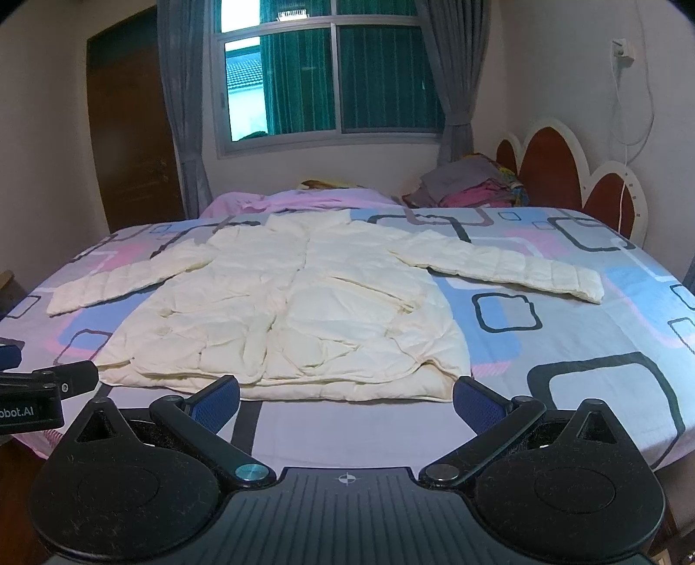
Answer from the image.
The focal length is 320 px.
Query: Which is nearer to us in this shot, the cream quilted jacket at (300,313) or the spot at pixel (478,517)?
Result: The spot at pixel (478,517)
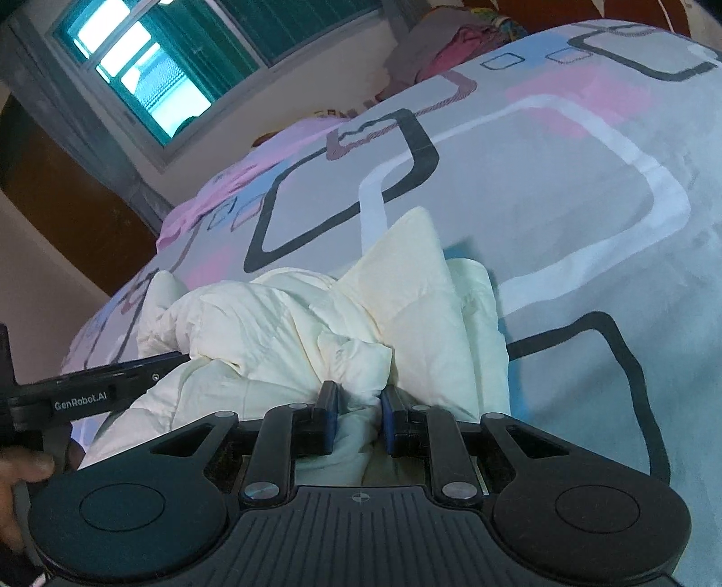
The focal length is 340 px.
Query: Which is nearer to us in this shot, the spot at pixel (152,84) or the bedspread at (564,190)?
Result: The bedspread at (564,190)
